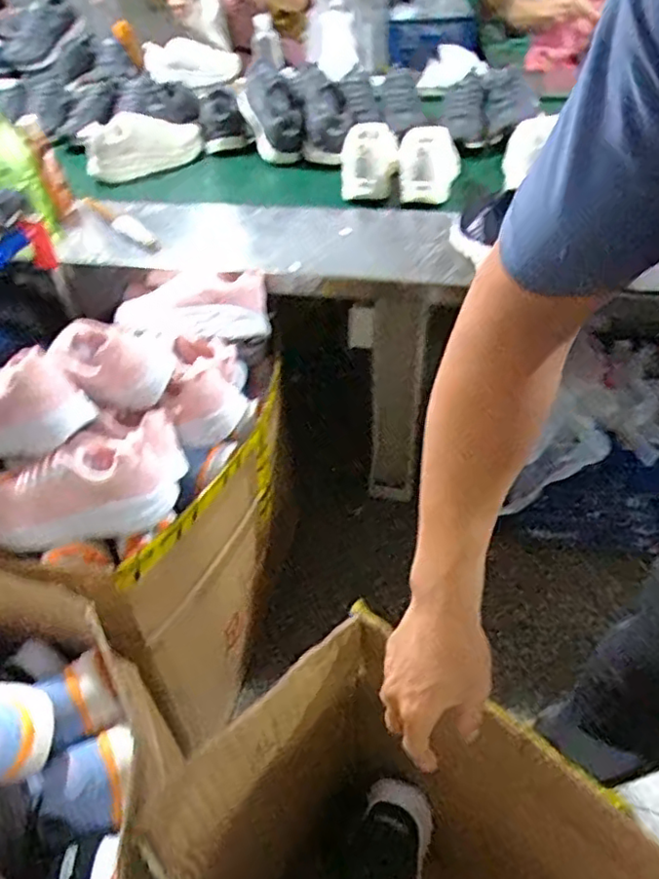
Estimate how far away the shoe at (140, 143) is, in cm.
141.6
